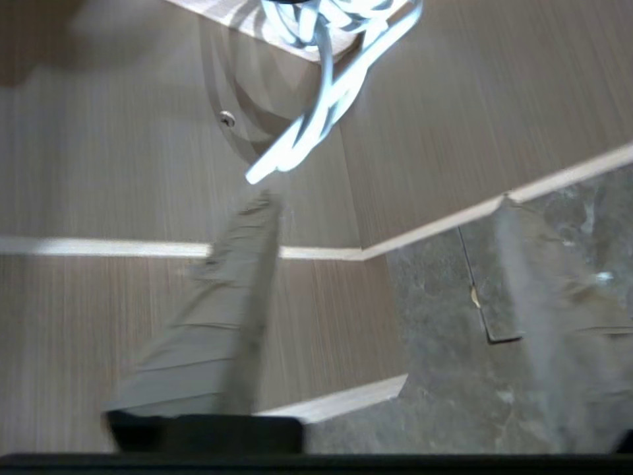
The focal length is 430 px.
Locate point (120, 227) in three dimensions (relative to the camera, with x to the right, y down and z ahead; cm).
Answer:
(-7.7, -0.4, 17.6)

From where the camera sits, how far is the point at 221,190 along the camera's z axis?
0.671 feet

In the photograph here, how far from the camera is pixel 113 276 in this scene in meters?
0.181

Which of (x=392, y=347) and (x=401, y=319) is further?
(x=401, y=319)

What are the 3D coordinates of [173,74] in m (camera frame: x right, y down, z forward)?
(-0.066, -0.076, 0.205)

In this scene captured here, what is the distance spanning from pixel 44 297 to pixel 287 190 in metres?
0.114

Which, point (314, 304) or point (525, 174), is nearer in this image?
point (525, 174)

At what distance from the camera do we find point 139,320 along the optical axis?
183 millimetres

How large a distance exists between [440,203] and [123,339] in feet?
0.493

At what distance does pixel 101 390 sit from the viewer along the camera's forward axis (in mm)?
170

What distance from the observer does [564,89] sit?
0.156 m

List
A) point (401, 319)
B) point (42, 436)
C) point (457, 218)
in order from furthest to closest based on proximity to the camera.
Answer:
1. point (401, 319)
2. point (457, 218)
3. point (42, 436)

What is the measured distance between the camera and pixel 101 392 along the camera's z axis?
0.557ft

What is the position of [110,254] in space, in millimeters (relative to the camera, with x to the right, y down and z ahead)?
(-84, 7, 182)

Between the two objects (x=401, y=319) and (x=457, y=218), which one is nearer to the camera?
(x=457, y=218)

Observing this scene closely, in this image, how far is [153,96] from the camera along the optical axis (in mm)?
197

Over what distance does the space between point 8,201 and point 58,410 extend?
76 millimetres

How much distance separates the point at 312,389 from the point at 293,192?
0.335 feet

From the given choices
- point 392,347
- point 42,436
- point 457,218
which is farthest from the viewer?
point 392,347

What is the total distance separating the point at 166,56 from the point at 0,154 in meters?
0.082

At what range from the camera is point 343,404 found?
0.779 ft

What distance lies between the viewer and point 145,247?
7.25 inches

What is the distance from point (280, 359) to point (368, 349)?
5.9 centimetres
